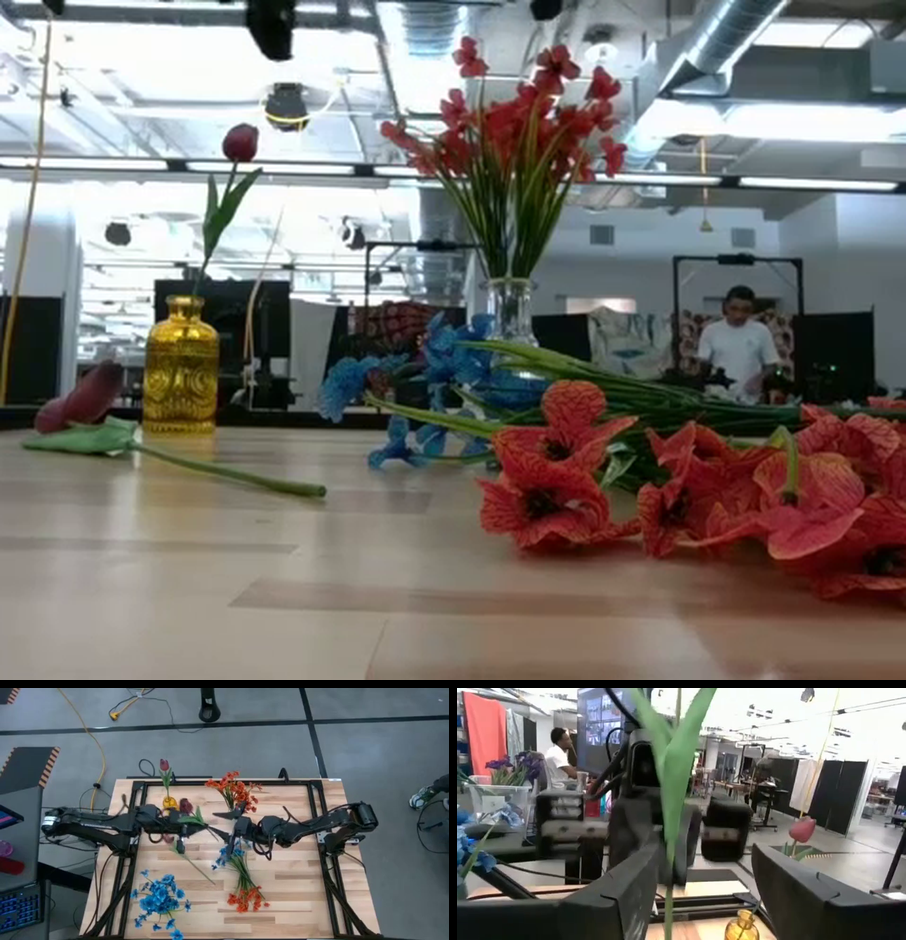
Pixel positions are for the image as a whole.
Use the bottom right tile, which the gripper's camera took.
- In the image seen by the wrist camera, must the arm shift upward or downward to aim at the leaf seen at [675, 771]?
- Up
- Where's the leaf seen at [675, 771] relative to the claw, left or right?
- Left
